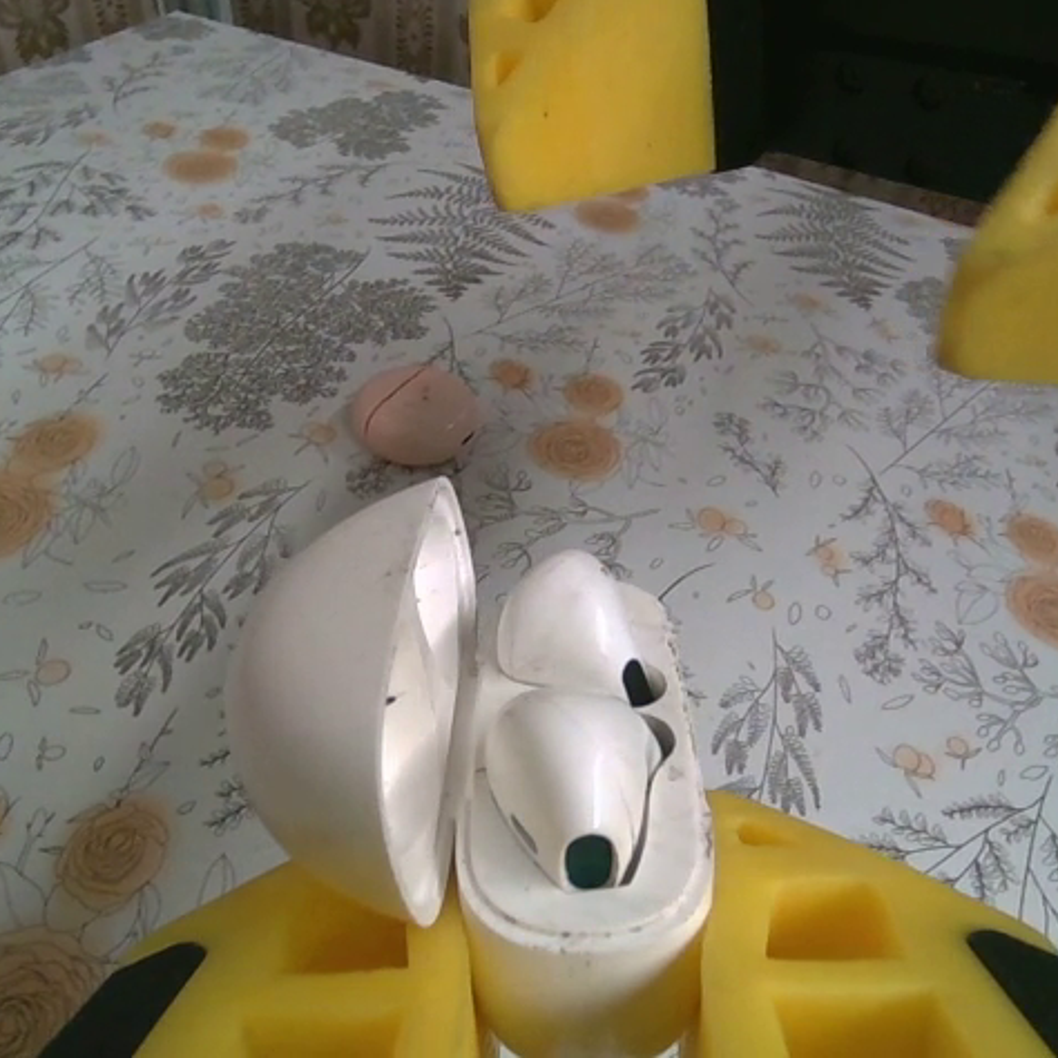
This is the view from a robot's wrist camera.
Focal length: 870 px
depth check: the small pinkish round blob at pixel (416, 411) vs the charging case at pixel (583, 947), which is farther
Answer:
The small pinkish round blob is further.
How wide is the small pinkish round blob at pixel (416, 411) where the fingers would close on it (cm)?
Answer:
About 4.9 cm across.
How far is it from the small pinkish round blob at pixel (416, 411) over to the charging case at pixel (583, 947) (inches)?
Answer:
The distance is about 11.7 in.
